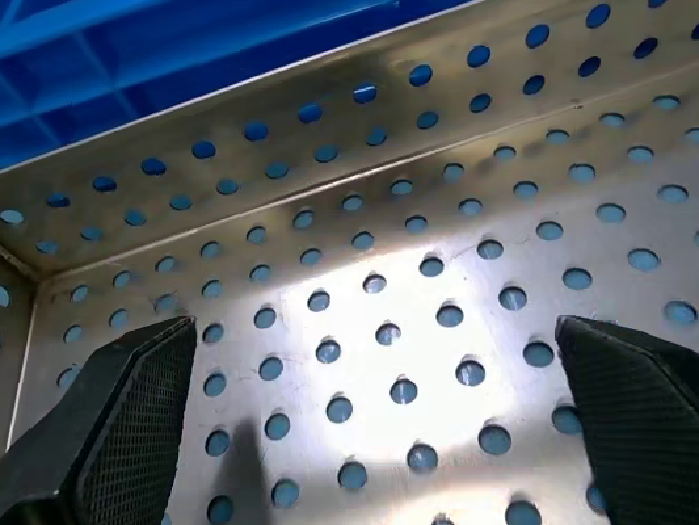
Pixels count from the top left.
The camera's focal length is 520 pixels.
Q: Would the spot at pixel (559, 159) be farther from the viewpoint than the spot at pixel (234, 390)?
A: yep
Q: What's the distance between the spot at pixel (234, 390) and the spot at pixel (508, 34)?
A: 11.1 centimetres
Q: Measured from the camera, is the spot at pixel (635, 339) farther than the spot at pixel (9, 146)?
A: nope
